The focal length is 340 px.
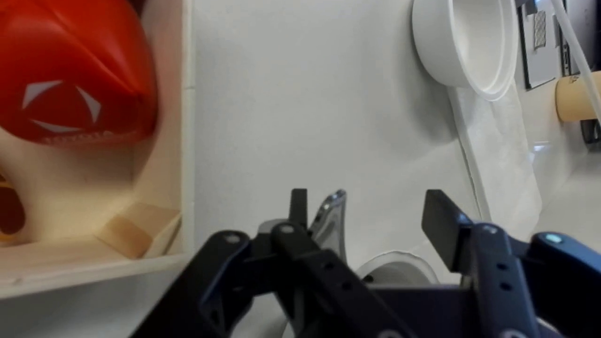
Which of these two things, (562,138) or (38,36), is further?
(562,138)

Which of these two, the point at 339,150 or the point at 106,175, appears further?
the point at 339,150

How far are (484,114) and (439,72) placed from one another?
0.152 m

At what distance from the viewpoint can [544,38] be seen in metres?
0.602

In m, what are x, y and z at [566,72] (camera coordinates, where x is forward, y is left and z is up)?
(0.715, -0.544, 0.204)

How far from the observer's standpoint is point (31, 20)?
9.7 cm

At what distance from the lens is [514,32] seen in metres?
0.368

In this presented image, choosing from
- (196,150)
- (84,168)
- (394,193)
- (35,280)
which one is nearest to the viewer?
(35,280)

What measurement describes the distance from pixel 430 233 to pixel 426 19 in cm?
21.7

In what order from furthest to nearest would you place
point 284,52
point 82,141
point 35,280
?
point 284,52 > point 82,141 > point 35,280

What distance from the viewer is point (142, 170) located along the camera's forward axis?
152mm

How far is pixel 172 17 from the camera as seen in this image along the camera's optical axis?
128mm

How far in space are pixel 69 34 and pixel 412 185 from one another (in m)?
0.292

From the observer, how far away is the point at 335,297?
3.26 inches

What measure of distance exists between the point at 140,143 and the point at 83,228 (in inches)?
1.72

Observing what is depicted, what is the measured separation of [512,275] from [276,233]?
7.2cm

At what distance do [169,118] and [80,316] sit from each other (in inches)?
3.86

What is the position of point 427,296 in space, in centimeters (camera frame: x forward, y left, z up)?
(9.2, -3.3, -3.4)

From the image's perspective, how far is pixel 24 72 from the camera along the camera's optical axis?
9.9 cm

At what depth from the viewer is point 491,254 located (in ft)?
0.335

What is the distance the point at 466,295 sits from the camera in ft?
0.307

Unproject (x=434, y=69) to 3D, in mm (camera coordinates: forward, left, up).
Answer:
(319, -121, 93)

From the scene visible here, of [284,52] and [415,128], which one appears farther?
[415,128]
